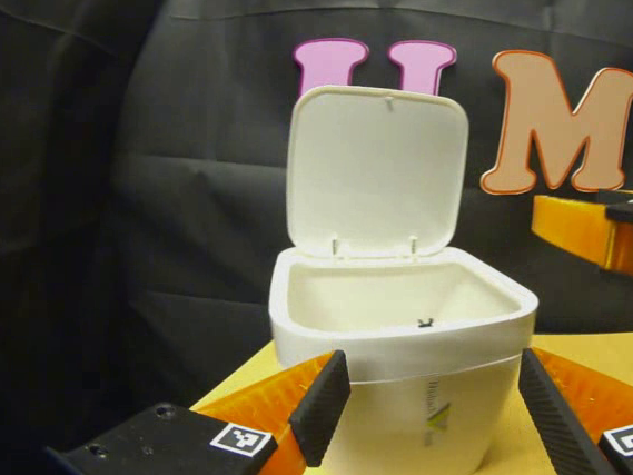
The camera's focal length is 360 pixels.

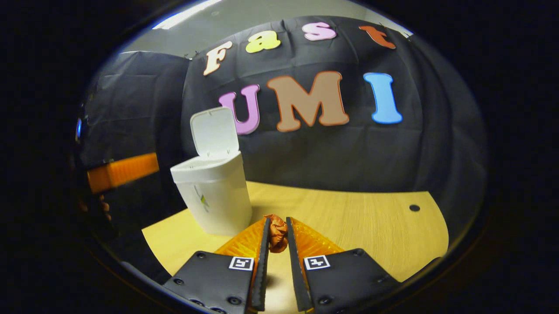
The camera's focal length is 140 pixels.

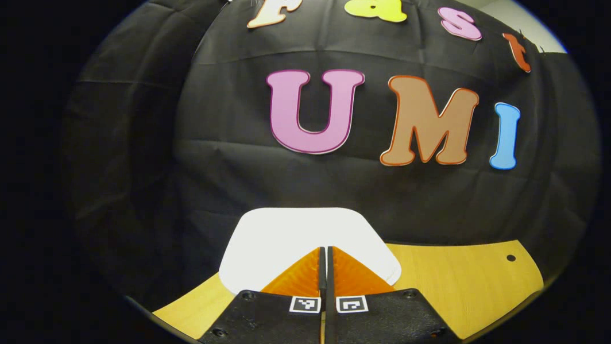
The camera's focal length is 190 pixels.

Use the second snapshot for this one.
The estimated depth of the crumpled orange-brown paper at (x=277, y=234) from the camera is 12cm.
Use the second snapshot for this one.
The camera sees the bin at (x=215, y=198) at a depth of 33cm.
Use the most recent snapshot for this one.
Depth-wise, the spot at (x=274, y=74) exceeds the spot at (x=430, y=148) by 7cm.
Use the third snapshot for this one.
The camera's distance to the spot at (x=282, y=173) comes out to 61cm.
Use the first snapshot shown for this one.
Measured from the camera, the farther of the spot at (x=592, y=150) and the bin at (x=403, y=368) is the spot at (x=592, y=150).
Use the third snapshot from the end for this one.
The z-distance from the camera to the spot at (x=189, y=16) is 64cm.
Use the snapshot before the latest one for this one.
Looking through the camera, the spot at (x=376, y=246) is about 25cm away.
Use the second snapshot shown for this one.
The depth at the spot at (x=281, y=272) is 25cm.
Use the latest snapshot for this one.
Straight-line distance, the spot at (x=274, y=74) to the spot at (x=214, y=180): 50cm.
